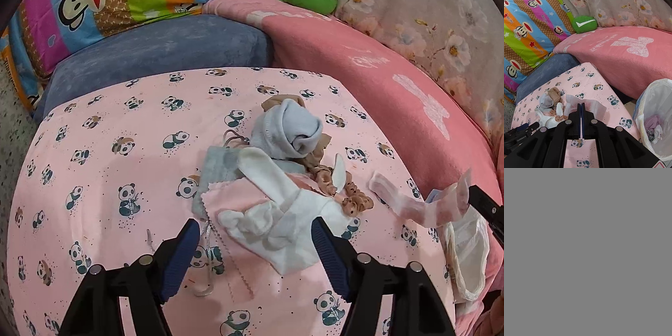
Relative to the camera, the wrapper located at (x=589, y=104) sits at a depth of 14.4 centimeters.
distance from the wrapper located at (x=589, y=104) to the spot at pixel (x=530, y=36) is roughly 95.8 centimeters
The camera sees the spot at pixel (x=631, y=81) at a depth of 33.0 centimeters.
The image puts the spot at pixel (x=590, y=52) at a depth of 44.1 centimeters.
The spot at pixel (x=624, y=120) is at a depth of 17.7 centimeters.
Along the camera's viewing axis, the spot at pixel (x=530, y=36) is 59.6 centimeters out.
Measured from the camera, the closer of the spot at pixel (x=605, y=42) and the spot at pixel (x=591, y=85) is the spot at pixel (x=591, y=85).
